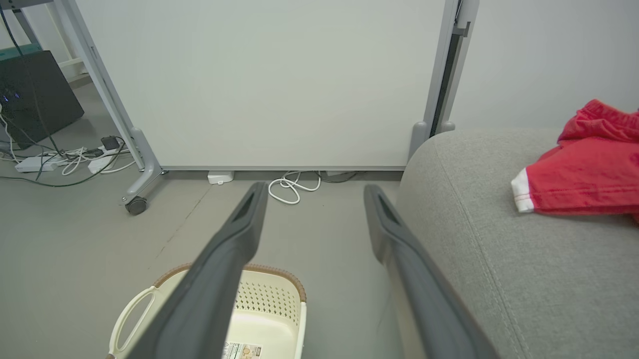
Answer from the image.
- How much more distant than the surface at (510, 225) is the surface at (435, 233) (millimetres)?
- About 68 millimetres further away.
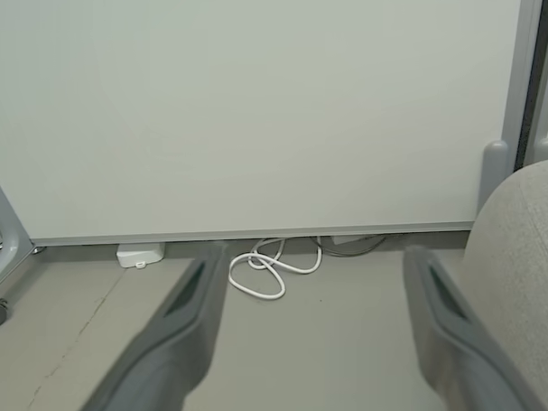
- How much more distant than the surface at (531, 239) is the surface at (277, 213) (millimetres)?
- About 484 millimetres further away.
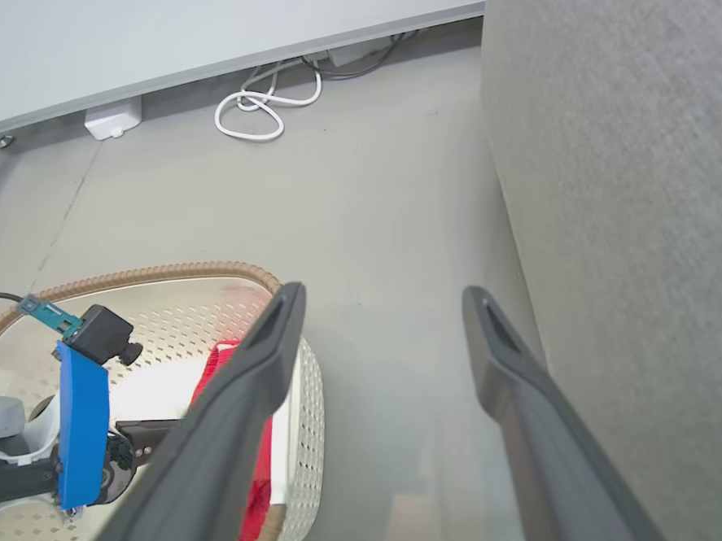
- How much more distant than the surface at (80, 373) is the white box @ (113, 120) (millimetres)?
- About 479 millimetres further away.
